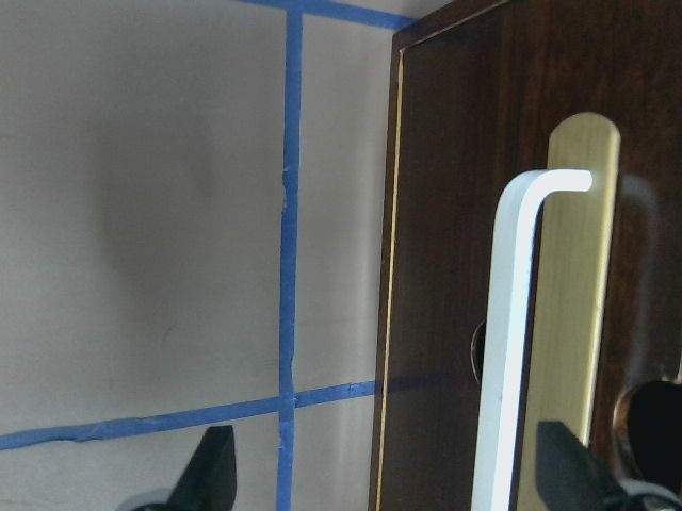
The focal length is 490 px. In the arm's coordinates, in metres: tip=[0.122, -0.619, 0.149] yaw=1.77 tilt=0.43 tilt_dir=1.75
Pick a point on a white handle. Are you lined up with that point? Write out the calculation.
White handle: pixel (529, 188)
Where the gripper would land: (259, 325)
Offset right in the picture ≈ 0.054 m
Offset up in the picture ≈ 0.079 m
Picture right, in the arm's axes = (cos(yaw), sin(yaw)) = (cos(1.77), sin(1.77)) = (-0.198, 0.980)
Picture up, in the arm's axes = (-sin(yaw), cos(yaw)) = (-0.980, -0.198)
Move = offset right × picture right + offset up × picture up = 0.054 × (-0.198, 0.980) + 0.079 × (-0.980, -0.198) = (-0.088, 0.037) m
New position = tip + move = (0.122, -0.619) + (-0.088, 0.037) = (0.034, -0.582) m
Length of the move = √((-0.088)² + 0.037²) = 0.095 m
Lined up (within 0.02 m)? 0.095 ≥ 0.02, so no
